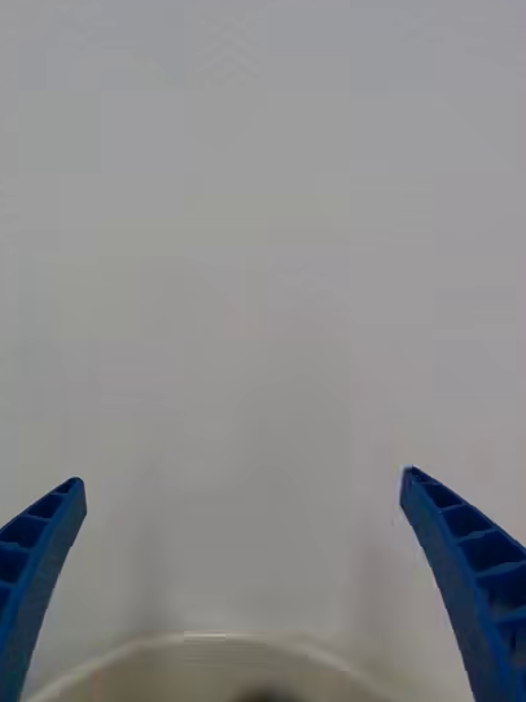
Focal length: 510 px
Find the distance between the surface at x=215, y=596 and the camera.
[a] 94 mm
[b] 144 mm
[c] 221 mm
[c] 221 mm

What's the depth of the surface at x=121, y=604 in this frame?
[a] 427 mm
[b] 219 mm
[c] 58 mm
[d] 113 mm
[b] 219 mm

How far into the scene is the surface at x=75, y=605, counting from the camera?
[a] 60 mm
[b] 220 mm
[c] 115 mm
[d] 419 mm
[b] 220 mm

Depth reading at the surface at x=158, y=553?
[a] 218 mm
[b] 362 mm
[a] 218 mm

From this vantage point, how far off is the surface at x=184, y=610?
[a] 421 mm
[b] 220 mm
[b] 220 mm

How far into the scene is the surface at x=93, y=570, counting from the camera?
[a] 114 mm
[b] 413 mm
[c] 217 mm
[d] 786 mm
[c] 217 mm

